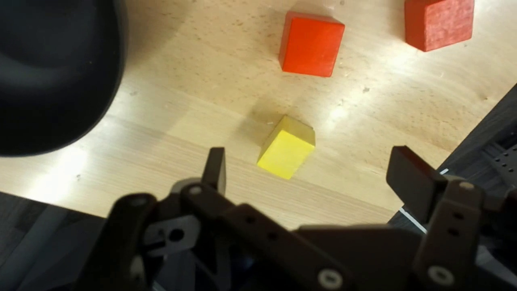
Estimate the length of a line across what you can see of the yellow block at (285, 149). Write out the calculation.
True size ≈ 5.1 cm
Edge pixels: (270, 171), (304, 124)
Apparent size = √((304 − 270)² + (171 − 124)²) = 58 px
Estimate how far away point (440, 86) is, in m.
0.254
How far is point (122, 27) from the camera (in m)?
0.158
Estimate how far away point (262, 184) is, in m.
0.302
